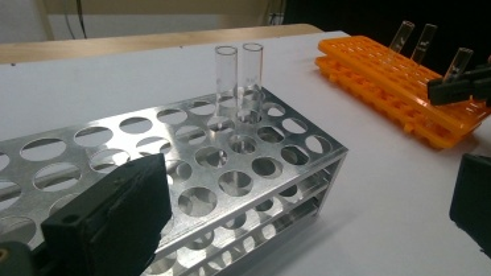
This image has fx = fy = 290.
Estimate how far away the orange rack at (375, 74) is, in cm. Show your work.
True span: about 24.5 cm
Edge pixels: (322, 39), (469, 133)
Apparent span = sqrt((469 - 322)^2 + (133 - 39)^2) = 174 px
Distance = focal length * true span / apparent span = 290 * 24.5 / 174 = 40.8 cm
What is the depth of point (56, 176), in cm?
13.9
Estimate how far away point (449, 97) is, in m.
0.329
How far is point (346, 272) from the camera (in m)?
0.214
